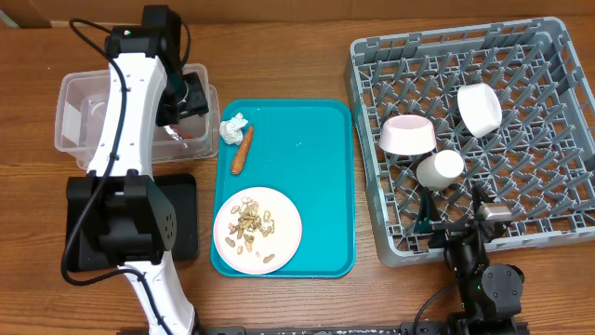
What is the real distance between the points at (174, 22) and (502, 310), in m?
0.641
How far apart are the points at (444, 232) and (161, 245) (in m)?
0.433
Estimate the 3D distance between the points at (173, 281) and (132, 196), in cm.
20.3
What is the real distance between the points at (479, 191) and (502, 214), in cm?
5.9
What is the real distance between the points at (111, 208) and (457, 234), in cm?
51.6
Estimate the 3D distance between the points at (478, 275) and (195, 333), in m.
0.449
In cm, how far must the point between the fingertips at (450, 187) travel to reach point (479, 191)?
4.9
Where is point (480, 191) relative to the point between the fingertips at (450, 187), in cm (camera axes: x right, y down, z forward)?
4.9, 0.6, -0.9
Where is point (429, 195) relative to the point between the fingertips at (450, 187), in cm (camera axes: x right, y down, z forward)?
-4.7, 1.3, -2.8
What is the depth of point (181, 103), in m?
0.722
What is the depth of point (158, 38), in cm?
56.4
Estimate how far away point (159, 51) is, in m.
0.560
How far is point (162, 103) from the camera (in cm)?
71.1
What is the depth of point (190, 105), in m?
0.738
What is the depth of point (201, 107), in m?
0.759
